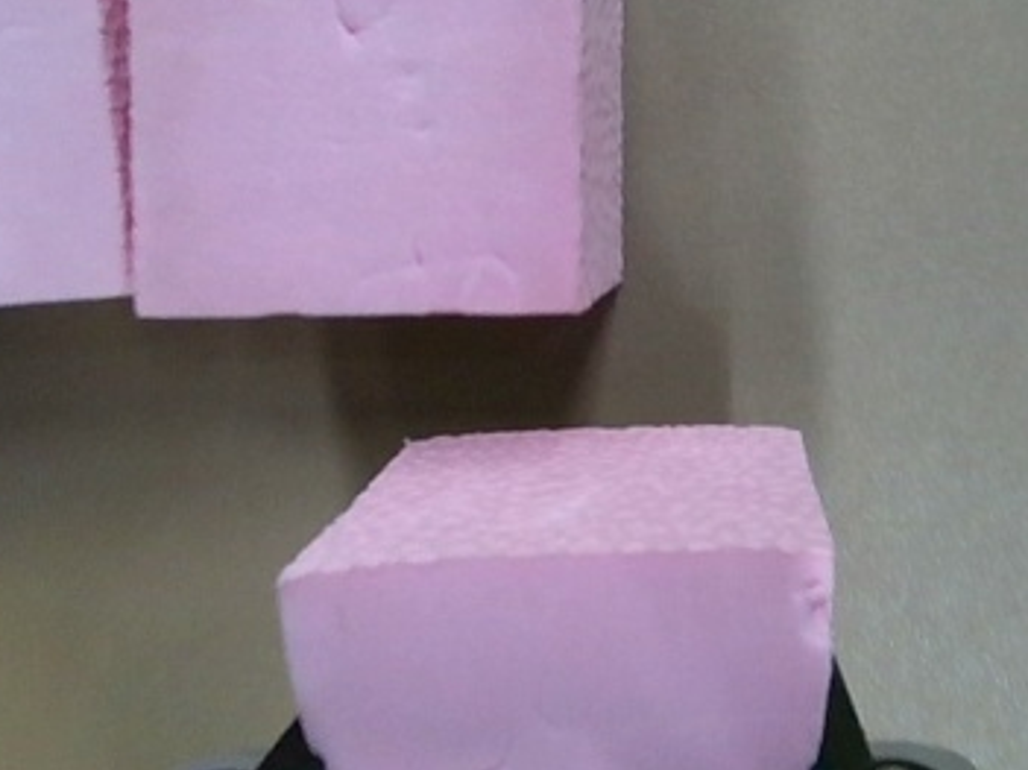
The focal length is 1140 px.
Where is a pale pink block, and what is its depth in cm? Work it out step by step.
Pixel: (557, 633)
Opposite edges: (297, 695), (824, 695)
Size in pixels = 824 − 297 = 527 px
Actual size ≈ 5.7 cm
Distance from the camera = focal length × actual size / size in pixels = 1140 × 5.7 / 527 = 12.3 cm
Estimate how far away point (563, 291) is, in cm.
15.3
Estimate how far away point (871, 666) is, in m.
0.215
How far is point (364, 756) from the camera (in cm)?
12.3
